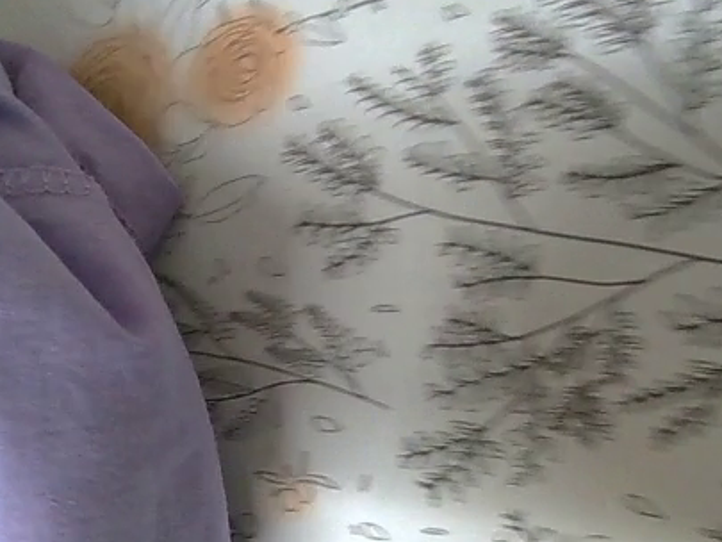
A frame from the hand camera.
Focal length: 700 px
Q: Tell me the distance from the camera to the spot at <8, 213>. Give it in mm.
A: 115 mm
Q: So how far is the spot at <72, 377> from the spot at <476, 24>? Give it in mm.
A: 101 mm
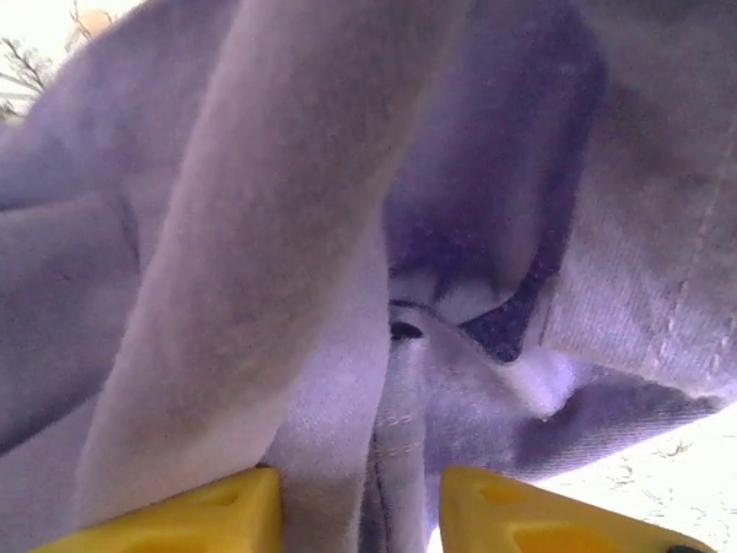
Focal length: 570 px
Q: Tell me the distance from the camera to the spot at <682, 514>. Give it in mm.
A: 167 mm
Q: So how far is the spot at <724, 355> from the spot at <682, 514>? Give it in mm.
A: 100 mm
